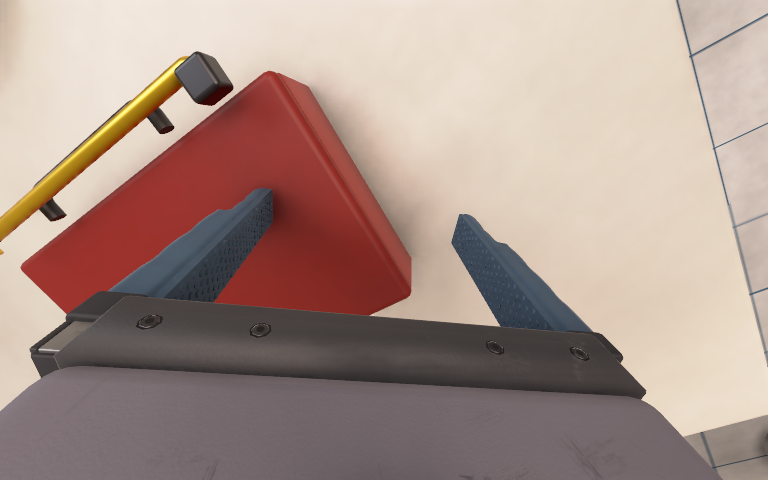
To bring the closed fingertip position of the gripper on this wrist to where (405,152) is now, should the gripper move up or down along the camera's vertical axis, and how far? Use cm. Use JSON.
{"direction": "up", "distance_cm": 6.1}

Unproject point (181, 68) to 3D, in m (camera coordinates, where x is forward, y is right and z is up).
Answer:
(0.153, -0.106, 0.090)

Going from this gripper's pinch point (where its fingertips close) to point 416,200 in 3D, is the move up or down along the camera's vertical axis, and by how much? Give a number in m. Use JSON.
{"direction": "up", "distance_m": 0.021}

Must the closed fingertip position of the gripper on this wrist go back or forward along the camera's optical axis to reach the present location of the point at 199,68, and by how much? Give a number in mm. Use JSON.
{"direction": "back", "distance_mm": 55}

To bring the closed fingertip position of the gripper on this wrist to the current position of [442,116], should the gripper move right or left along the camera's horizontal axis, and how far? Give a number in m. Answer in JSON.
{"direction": "right", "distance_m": 0.061}

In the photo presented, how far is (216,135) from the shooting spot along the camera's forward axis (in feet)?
0.628

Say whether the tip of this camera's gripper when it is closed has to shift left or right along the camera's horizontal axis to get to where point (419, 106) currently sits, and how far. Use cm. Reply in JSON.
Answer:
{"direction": "right", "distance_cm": 4.1}

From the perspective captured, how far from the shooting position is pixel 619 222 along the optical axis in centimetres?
26.1

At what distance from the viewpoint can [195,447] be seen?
0.147 ft

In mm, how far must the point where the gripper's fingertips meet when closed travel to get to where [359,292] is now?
58

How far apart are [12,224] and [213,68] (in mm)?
190

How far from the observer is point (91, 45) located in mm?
249

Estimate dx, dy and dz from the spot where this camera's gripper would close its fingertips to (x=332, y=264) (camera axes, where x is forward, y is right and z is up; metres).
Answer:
(0.009, -0.026, -0.034)

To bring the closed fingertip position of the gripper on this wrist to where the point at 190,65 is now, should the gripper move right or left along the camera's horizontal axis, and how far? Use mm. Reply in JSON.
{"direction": "left", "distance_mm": 89}

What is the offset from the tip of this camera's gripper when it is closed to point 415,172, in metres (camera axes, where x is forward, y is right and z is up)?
(0.054, 0.040, 0.045)

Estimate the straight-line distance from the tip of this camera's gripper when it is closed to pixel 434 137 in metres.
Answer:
0.100

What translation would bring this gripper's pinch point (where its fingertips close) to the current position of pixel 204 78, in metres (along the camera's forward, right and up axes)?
(-0.053, -0.083, 0.069)

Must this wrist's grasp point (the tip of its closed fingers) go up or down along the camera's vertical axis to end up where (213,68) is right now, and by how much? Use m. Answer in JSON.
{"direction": "up", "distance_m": 0.075}
